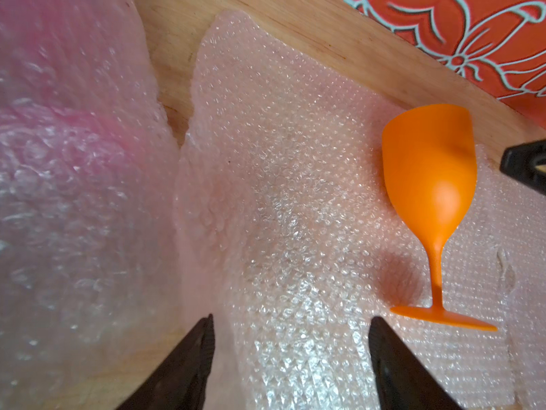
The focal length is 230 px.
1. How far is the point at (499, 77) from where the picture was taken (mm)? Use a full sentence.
Measured from the camera, the point at (499, 77) is 410 millimeters away.
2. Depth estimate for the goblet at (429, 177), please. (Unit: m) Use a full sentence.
From the lens, the goblet at (429, 177) is about 0.186 meters away.
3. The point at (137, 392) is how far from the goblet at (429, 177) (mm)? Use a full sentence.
The 3D distance between the goblet at (429, 177) and the point at (137, 392) comes to 221 millimeters.
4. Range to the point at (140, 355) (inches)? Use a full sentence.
In camera coordinates, the point at (140, 355) has a depth of 5.7 inches.
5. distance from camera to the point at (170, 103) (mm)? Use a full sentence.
The z-distance from the camera to the point at (170, 103) is 187 millimeters.
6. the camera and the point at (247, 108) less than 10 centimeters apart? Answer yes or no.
No.
